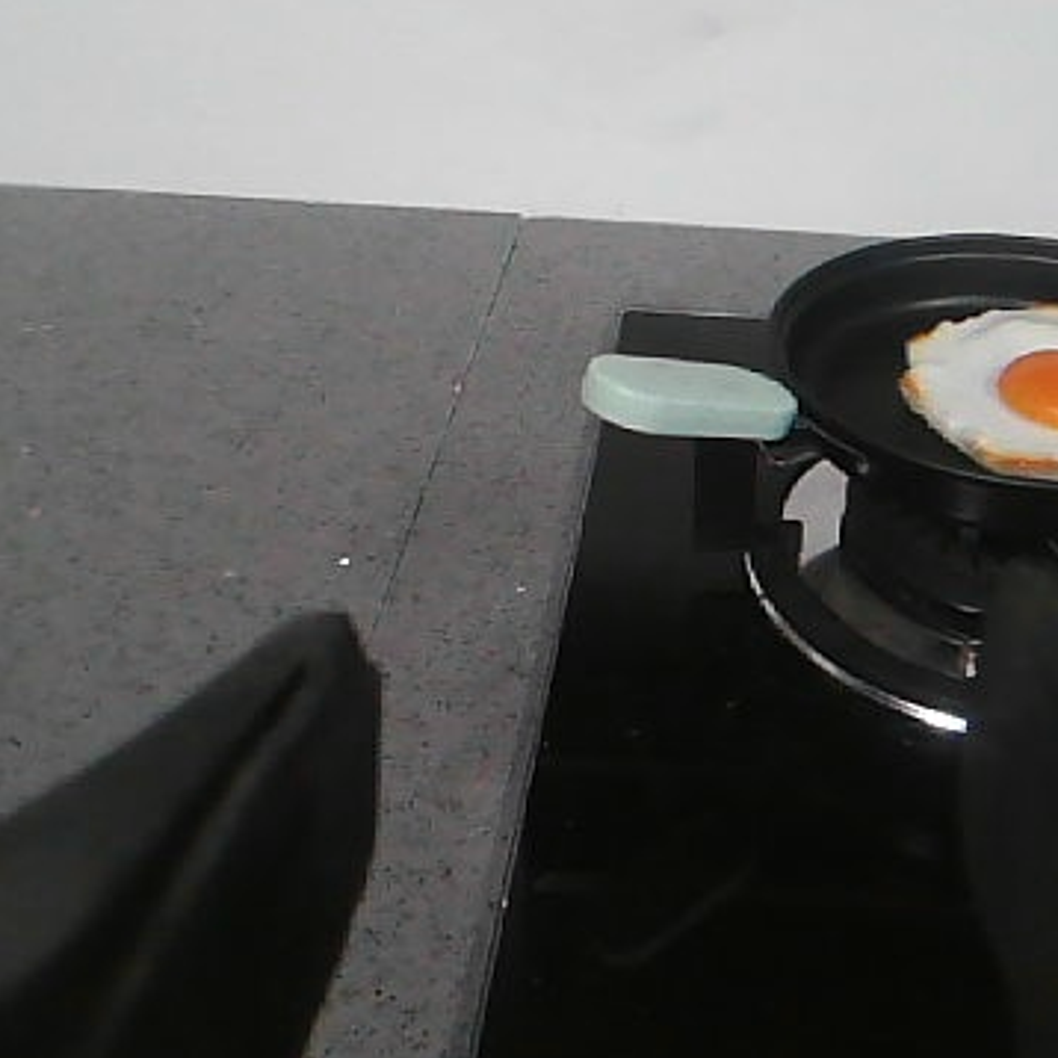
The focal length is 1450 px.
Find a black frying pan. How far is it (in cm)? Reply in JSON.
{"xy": [843, 323], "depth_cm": 49.9}
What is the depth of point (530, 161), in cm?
72.9
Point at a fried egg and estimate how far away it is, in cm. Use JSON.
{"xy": [1041, 391], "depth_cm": 46.0}
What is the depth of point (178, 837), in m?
0.083
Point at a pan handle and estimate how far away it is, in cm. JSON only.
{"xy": [660, 397], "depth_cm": 37.7}
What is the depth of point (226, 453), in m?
0.555
